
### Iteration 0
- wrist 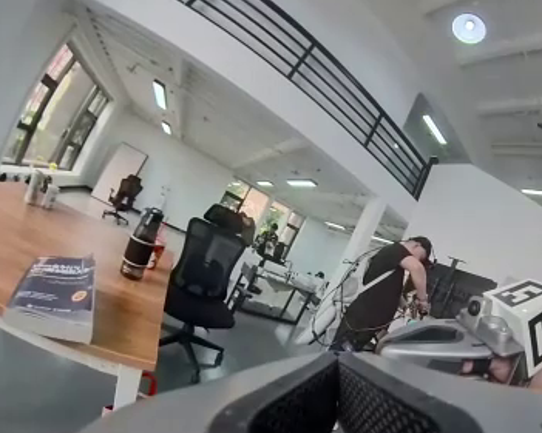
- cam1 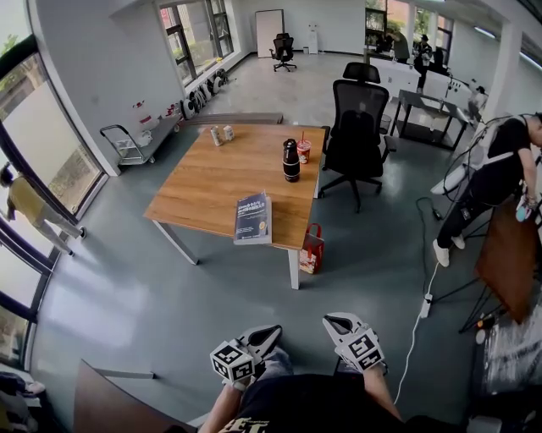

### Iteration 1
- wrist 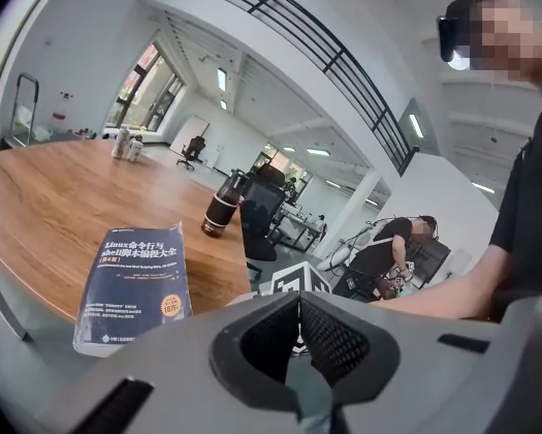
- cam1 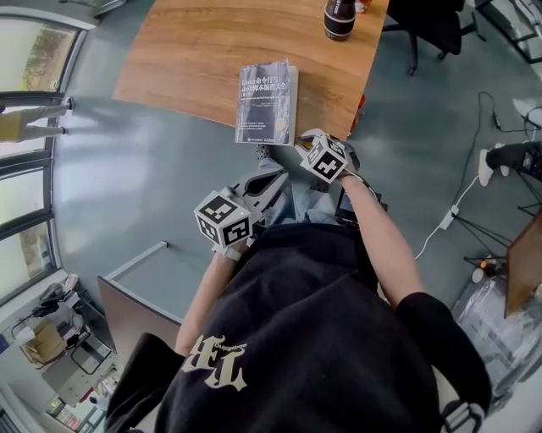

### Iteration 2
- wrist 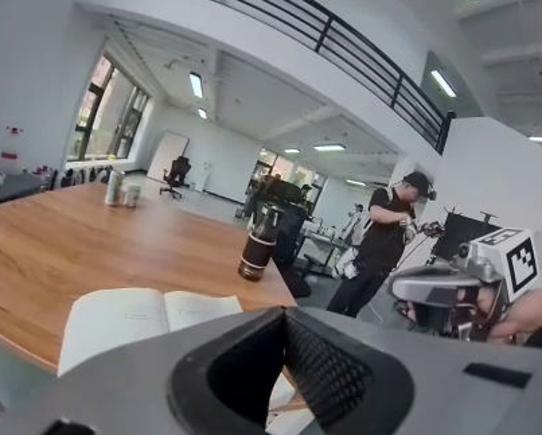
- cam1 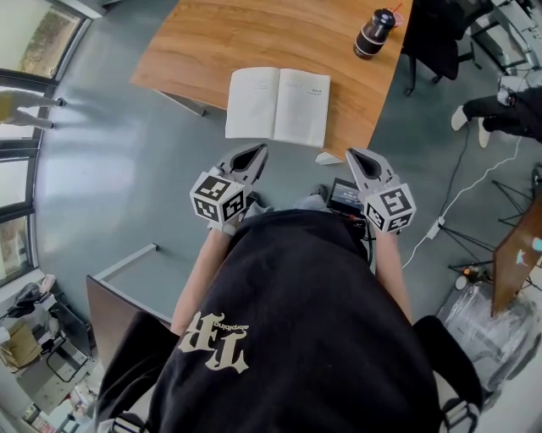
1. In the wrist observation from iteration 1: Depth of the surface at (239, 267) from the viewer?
1.6 ft
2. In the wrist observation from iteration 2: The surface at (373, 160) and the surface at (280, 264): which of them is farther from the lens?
The surface at (373, 160)
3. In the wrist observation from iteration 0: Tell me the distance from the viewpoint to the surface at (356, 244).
11.2 ft
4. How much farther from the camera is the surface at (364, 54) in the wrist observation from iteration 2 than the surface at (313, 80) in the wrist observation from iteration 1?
1.8 ft
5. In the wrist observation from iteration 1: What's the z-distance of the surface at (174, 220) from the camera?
1.7 ft
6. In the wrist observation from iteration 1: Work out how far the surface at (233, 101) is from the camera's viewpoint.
14.9 ft
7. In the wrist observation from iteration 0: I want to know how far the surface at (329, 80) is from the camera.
10.1 ft
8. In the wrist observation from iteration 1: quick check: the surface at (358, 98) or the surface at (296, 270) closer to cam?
The surface at (296, 270)
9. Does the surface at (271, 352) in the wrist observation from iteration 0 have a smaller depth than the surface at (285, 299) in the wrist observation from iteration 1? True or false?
False
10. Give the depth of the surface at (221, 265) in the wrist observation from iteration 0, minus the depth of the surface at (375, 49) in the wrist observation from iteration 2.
-1.2 ft
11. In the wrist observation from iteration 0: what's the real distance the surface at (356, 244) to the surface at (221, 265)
7.4 ft
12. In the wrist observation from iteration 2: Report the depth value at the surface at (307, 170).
18.3 ft
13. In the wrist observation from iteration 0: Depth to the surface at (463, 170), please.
10.3 ft
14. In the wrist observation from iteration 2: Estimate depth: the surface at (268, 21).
6.4 ft
